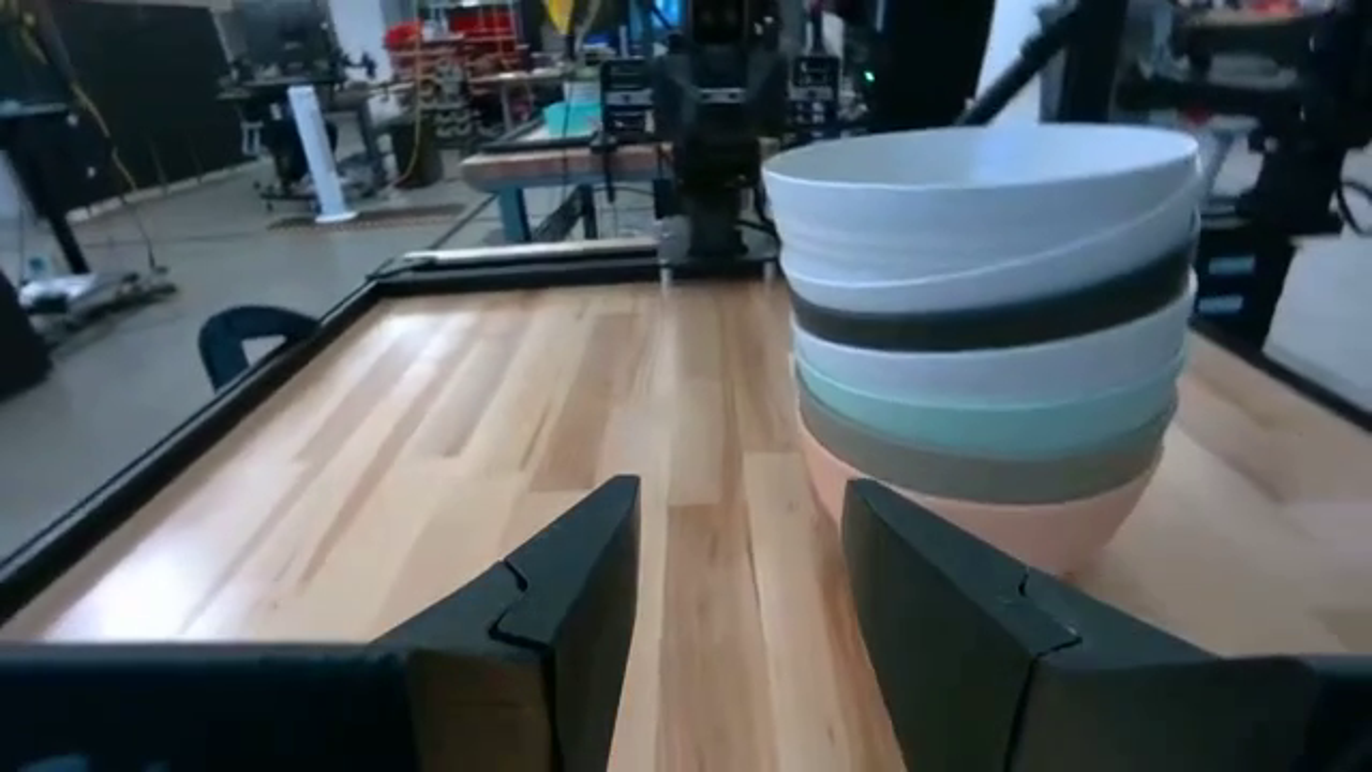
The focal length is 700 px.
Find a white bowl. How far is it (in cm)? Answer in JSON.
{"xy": [1060, 372], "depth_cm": 22.2}
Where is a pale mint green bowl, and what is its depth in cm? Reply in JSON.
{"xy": [1025, 432], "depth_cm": 23.2}
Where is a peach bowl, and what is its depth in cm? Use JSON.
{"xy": [1055, 535], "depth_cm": 25.6}
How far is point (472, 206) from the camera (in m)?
4.92
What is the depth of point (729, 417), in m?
0.47
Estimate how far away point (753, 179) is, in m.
0.71
